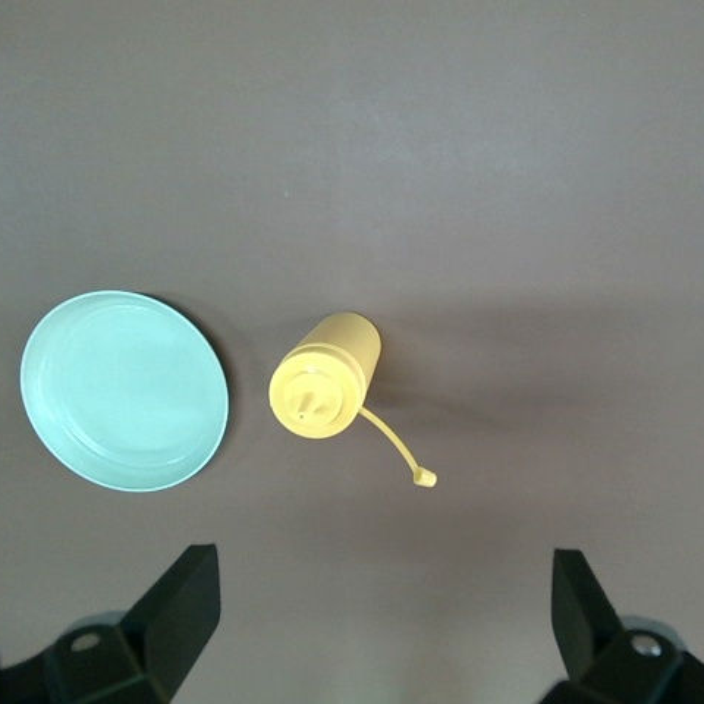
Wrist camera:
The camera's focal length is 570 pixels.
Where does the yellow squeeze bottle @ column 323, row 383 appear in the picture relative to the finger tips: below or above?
above

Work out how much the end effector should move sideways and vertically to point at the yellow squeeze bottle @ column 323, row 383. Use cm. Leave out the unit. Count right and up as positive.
(-5.7, 1.6)

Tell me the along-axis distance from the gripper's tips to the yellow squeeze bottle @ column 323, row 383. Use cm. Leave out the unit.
21.5

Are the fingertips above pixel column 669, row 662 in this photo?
yes

